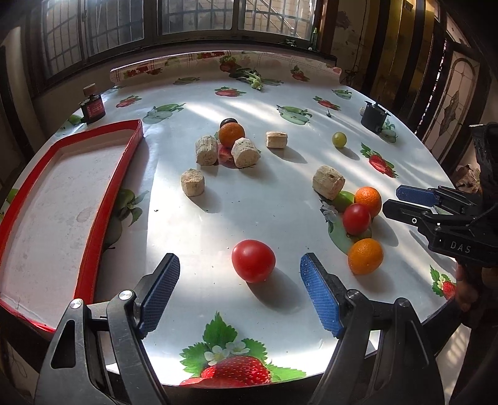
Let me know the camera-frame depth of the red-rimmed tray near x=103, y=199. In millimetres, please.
143 mm
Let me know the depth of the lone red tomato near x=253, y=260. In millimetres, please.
130 mm
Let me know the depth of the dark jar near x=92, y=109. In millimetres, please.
306 mm
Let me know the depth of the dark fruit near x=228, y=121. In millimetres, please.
264 mm
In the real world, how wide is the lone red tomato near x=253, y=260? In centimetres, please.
3.4 cm
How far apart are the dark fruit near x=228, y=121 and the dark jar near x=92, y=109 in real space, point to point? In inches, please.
13.5 in
